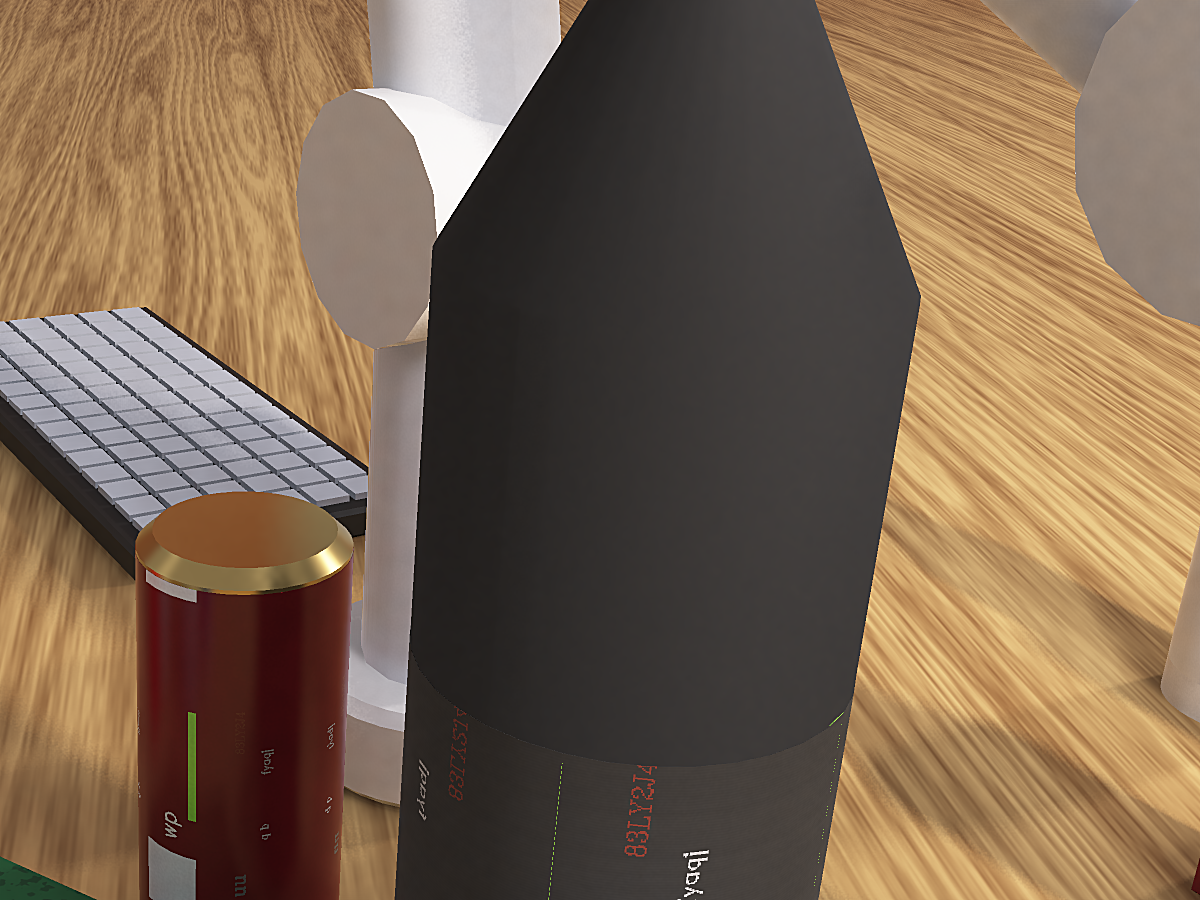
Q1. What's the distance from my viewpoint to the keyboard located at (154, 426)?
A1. About 0.771 metres.

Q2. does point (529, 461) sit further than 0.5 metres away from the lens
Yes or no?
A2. No.

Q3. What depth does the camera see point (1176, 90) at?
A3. About 0.329 metres.

